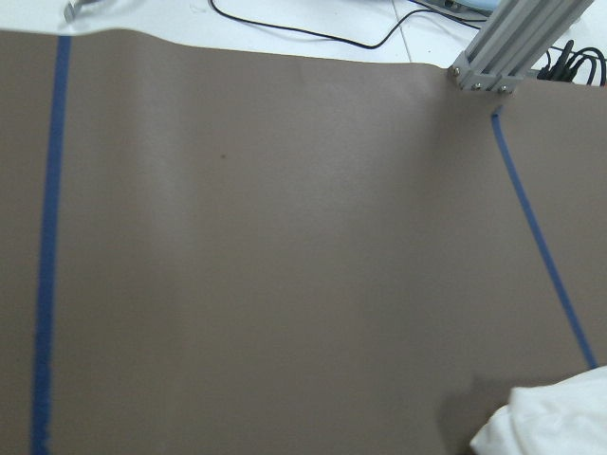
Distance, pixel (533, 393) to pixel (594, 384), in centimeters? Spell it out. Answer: six centimetres
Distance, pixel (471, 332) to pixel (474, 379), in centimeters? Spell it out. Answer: four centimetres
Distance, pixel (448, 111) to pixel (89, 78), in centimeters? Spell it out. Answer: thirty-three centimetres
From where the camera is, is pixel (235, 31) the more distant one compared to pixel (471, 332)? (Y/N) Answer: Y
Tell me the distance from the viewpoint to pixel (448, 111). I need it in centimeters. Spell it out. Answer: forty-four centimetres
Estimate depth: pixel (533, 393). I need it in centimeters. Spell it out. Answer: thirty-three centimetres
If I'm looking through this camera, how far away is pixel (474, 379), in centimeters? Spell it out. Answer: thirty-two centimetres
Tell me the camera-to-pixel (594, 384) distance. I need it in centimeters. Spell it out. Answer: thirty-five centimetres
